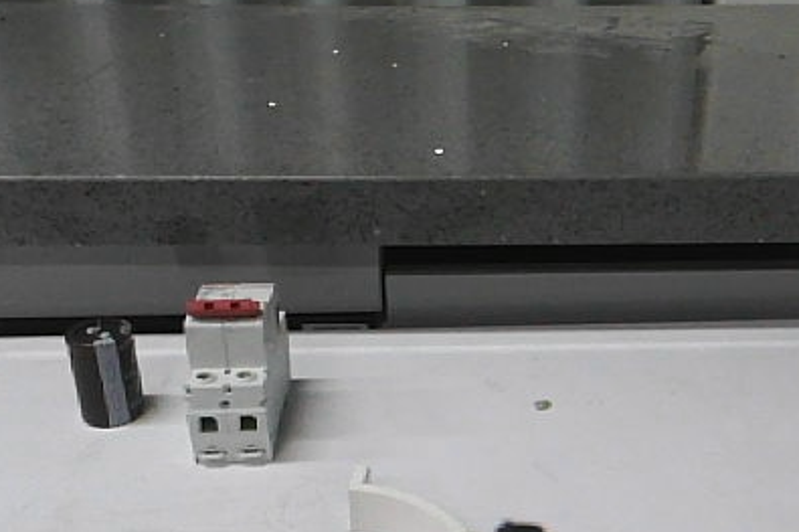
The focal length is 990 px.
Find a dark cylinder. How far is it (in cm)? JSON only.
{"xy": [100, 344], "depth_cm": 46.6}
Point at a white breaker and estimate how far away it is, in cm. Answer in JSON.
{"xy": [235, 324], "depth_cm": 43.7}
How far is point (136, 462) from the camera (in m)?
0.458
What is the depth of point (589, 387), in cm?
52.1
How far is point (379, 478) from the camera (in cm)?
44.8
